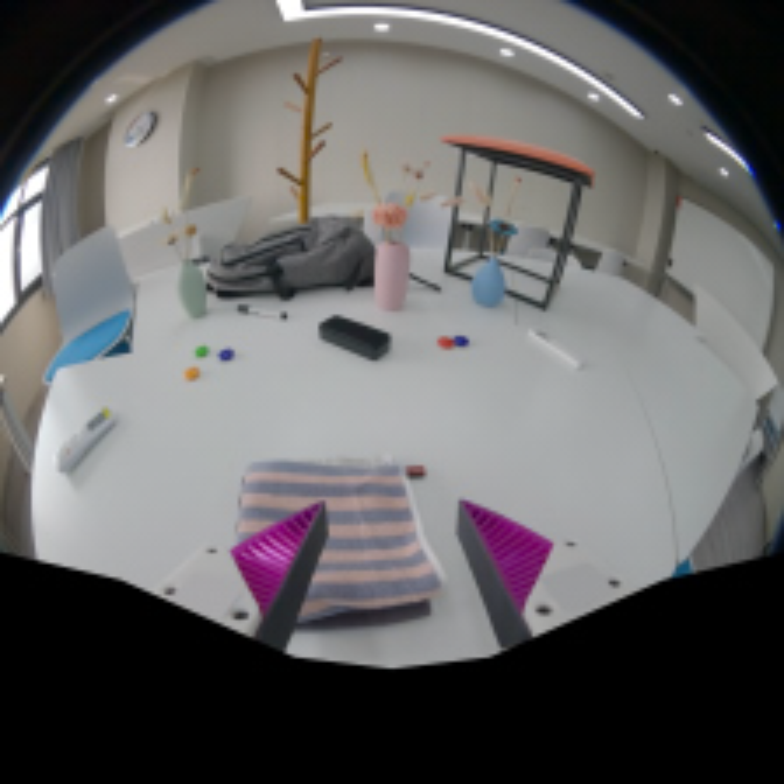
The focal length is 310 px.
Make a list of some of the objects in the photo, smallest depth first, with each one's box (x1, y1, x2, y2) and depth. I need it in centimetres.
- striped cloth: [238, 462, 441, 623]; 24.8 cm
- black case: [318, 315, 392, 360]; 51.2 cm
- green vase: [178, 259, 206, 318]; 56.0 cm
- pink vase: [374, 242, 410, 312]; 60.6 cm
- white marker: [528, 329, 581, 371]; 60.7 cm
- gray backpack: [206, 217, 374, 301]; 69.0 cm
- blue vase: [472, 256, 504, 308]; 71.0 cm

